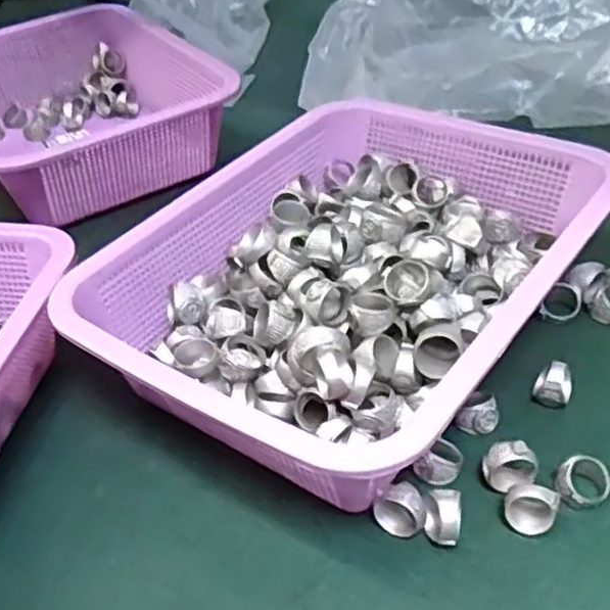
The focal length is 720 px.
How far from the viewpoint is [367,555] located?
339mm

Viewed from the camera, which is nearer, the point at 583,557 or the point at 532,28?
the point at 583,557

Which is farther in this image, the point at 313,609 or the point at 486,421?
the point at 486,421

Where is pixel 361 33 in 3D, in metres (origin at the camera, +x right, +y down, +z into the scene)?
(0.057, -0.280, 0.783)

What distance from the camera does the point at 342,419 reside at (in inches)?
14.67

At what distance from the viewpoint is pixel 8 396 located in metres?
0.383

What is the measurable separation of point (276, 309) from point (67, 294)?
11.4 centimetres

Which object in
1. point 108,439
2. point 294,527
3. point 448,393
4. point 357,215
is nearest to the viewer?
point 448,393

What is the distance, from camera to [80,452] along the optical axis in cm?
38.6

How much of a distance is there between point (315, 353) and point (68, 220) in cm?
30.6

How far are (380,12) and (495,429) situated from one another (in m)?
0.552

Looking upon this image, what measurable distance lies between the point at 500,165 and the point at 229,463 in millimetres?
276

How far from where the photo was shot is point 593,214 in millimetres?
415

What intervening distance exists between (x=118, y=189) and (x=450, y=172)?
26.7 centimetres

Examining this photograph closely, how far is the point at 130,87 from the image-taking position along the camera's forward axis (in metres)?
0.766

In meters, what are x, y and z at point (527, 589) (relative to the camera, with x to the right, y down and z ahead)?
(0.101, 0.129, 0.324)

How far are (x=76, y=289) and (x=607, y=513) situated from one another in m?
0.295

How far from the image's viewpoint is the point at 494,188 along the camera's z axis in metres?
0.507

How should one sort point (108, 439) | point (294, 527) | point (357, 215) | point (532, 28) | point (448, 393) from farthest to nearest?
point (532, 28) > point (357, 215) > point (108, 439) > point (294, 527) > point (448, 393)

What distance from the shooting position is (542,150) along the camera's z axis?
0.492 meters

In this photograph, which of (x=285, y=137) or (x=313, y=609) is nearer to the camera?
(x=313, y=609)

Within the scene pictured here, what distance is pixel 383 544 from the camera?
0.344m

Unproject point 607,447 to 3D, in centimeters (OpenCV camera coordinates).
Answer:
(15.9, 7.6, 38.7)
